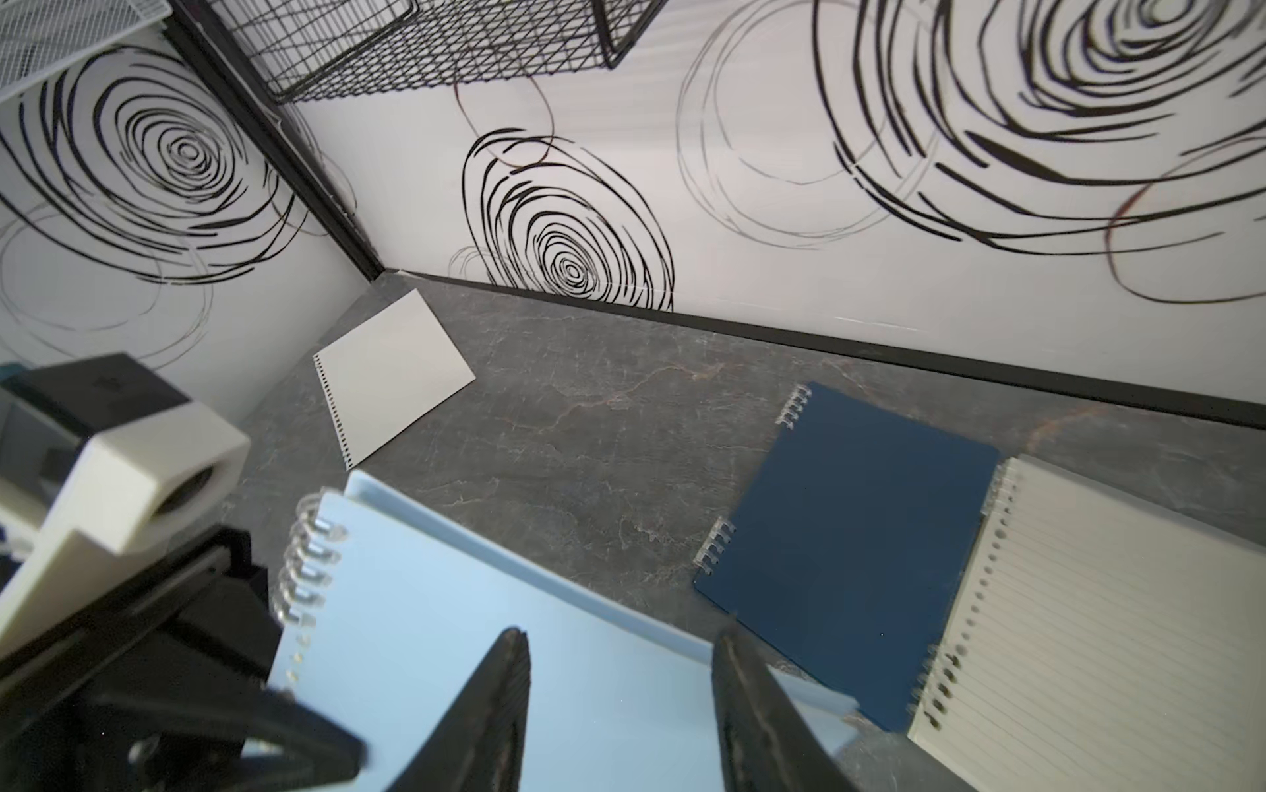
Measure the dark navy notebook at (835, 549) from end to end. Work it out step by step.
True size ≈ 20.9 cm
Edge pixels: (795, 662), (886, 411)
Size in the image = √((886 - 795)² + (662 - 411)²) = 267 px
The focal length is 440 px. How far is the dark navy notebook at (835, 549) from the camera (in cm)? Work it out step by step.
Depth = focal length · true size / size in the image = 440 · 20.9 / 267 = 34.4 cm
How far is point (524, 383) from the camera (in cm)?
52.6
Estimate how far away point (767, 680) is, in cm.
7.6
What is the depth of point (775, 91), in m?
0.341
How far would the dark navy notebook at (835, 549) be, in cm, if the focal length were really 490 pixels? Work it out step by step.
Depth = focal length · true size / size in the image = 490 · 20.9 / 267 = 38.4 cm
